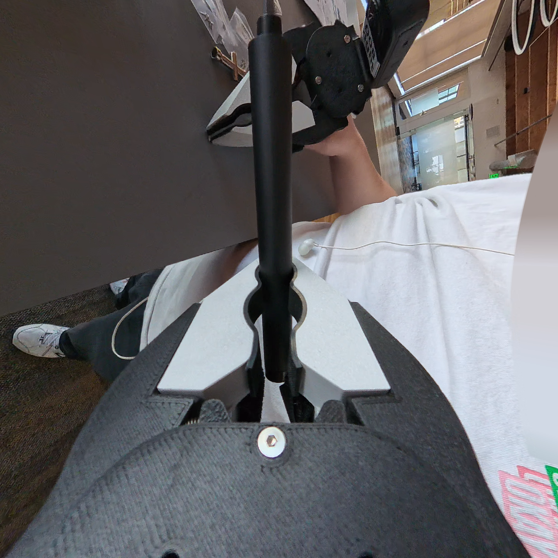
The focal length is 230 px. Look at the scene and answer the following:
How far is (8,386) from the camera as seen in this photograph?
0.789 meters

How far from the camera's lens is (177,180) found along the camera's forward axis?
19.8cm

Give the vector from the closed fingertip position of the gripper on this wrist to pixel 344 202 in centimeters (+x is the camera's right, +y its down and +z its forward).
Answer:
(11.5, -12.0, 25.6)

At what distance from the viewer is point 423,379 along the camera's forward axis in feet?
0.218

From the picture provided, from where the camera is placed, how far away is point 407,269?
9.02 inches

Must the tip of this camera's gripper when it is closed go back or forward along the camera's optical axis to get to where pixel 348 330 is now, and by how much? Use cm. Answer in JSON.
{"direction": "back", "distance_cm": 7.1}

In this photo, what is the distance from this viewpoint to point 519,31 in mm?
3221

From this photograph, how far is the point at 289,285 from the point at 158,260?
11.9cm

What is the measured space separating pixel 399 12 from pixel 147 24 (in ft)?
0.617

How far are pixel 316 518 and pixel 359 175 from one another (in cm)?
40.4

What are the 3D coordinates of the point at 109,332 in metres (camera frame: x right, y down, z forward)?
(-0.314, 0.100, 0.434)

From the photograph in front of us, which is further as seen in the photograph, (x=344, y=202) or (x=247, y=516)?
(x=344, y=202)

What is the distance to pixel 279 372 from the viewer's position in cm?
12.6

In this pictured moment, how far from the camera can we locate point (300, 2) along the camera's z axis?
0.426m

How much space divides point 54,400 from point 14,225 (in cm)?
114.3

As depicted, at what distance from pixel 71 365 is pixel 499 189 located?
52.46 inches

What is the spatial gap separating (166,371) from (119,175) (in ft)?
0.514

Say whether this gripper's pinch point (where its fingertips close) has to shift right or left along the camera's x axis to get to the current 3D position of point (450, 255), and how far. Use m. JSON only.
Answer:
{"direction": "right", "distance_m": 0.163}

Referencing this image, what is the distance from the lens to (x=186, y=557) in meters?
0.037

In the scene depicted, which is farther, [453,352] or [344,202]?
[344,202]

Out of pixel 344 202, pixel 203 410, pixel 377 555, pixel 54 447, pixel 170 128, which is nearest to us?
pixel 377 555

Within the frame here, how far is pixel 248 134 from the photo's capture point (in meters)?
0.223

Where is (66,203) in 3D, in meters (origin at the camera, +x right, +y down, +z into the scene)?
(-0.125, -0.044, 0.138)

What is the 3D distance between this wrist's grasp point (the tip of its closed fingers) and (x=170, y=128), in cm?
15.0

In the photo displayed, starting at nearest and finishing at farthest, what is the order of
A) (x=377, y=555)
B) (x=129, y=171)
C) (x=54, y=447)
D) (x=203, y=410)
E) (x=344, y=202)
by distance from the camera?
(x=377, y=555), (x=203, y=410), (x=129, y=171), (x=344, y=202), (x=54, y=447)

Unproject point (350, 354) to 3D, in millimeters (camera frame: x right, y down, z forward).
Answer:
(22, 24, 73)
